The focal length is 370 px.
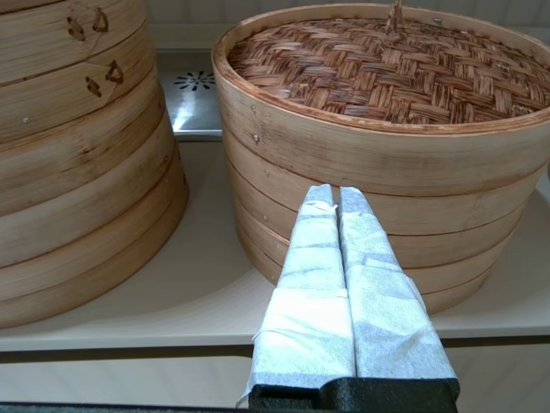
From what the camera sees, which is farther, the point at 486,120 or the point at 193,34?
the point at 193,34

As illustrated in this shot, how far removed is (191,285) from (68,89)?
0.568 feet

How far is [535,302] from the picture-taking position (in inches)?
11.95

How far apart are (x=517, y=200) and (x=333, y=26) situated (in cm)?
21.6

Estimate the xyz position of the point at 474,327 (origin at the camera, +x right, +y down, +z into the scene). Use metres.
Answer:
(0.163, 0.098, 0.291)

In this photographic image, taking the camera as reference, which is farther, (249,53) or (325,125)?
(249,53)

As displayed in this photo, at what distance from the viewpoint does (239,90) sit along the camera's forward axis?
22.8 centimetres

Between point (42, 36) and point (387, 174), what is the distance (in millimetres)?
206

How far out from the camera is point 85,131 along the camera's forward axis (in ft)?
0.831

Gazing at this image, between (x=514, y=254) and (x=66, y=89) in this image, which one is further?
(x=514, y=254)

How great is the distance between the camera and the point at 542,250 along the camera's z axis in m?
0.338

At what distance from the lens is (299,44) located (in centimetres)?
28.8

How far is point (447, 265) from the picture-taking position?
26.0cm

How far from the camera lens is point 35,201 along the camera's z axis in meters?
0.249

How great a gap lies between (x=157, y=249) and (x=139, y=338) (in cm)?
8.4

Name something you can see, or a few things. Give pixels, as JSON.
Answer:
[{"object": "taller several-ring steamer", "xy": [439, 206]}]

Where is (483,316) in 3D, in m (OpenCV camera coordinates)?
(0.174, 0.092, 0.297)

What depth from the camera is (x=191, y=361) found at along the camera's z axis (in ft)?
0.993
